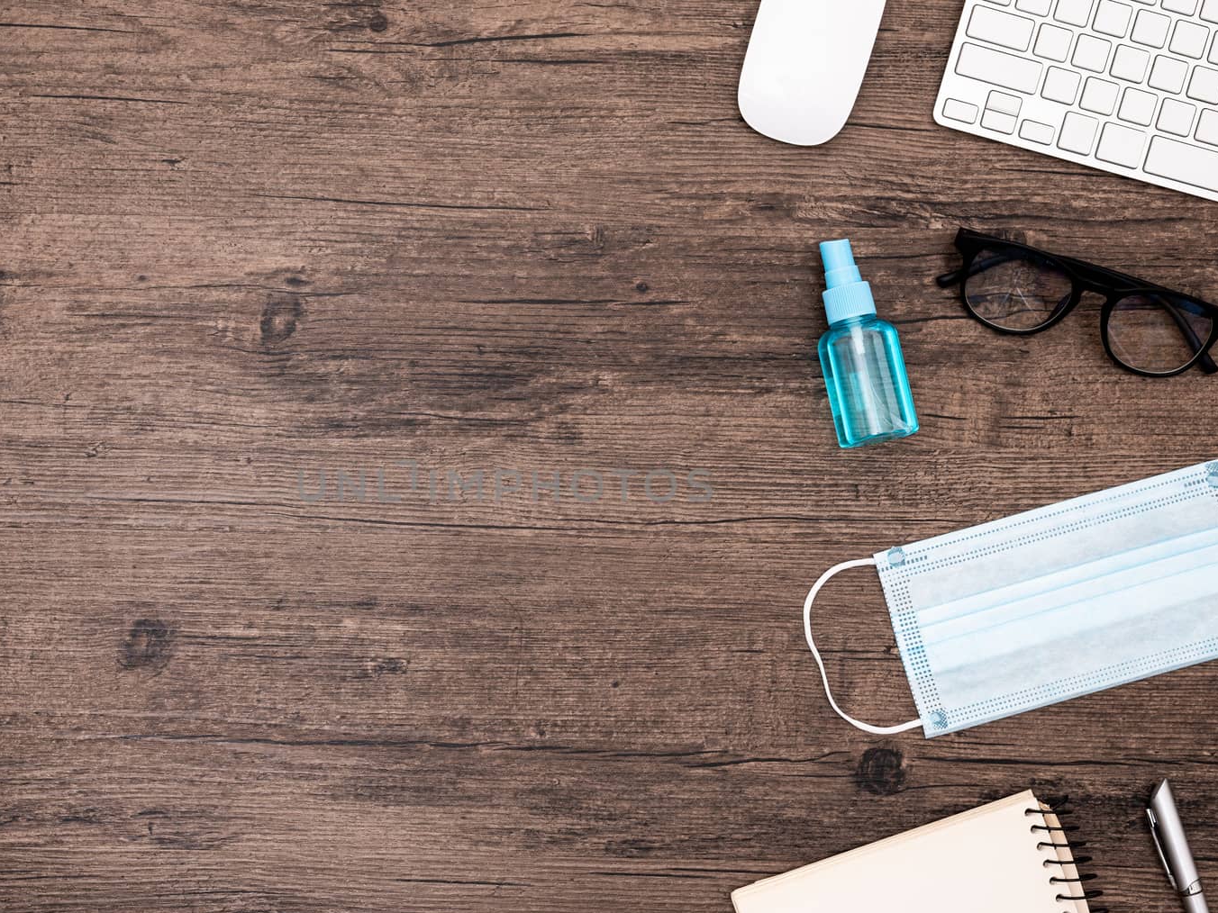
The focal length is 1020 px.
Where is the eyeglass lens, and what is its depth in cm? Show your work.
Pixel: (1013, 290)
Edges: (963, 281), (1068, 297)
Apparent span = √((1068 - 963)² + (297 - 281)²) = 106 px
Physical span ≈ 5.2 cm
Distance from the camera = focal length · physical span / apparent span = 1020 · 5.2 / 106 = 50.0 cm
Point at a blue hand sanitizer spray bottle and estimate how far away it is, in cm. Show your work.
Pixel: (861, 358)
Edges: (833, 240), (880, 442)
Apparent span = √((880 - 833)² + (442 - 240)²) = 207 px
Physical span ≈ 10.1 cm
Distance from the camera = focal length · physical span / apparent span = 1020 · 10.1 / 207 = 49.8 cm
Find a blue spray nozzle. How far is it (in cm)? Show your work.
Pixel: (844, 284)
Edges: (833, 240), (852, 317)
Apparent span = √((852 - 833)² + (317 - 240)²) = 79 px
Physical span ≈ 3.7 cm
Distance from the camera = focal length · physical span / apparent span = 1020 · 3.7 / 79 = 47.8 cm
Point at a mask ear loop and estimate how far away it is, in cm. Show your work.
Pixel: (819, 654)
Edges: (819, 577), (869, 733)
Apparent span = √((869 - 819)² + (733 - 577)²) = 164 px
Physical span ≈ 8.1 cm
Distance from the camera = focal length · physical span / apparent span = 1020 · 8.1 / 164 = 50.4 cm
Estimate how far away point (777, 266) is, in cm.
50.8
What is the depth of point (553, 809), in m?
0.508
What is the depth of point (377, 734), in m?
0.509
